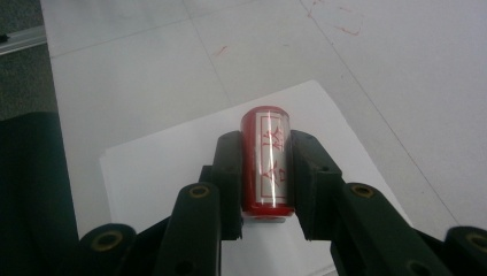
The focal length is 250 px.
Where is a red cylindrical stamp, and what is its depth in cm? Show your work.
Location: (265, 130)
Opposite edges: (266, 106), (268, 217)
Apparent size = √((268 − 266)² + (217 − 106)²) = 111 px
Real size ≈ 4.2 cm
Depth = focal length × real size ÷ apparent size = 250 × 4.2 ÷ 111 = 9.5 cm
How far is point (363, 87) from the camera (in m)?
0.177
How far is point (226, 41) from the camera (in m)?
0.189
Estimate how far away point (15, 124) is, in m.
0.229
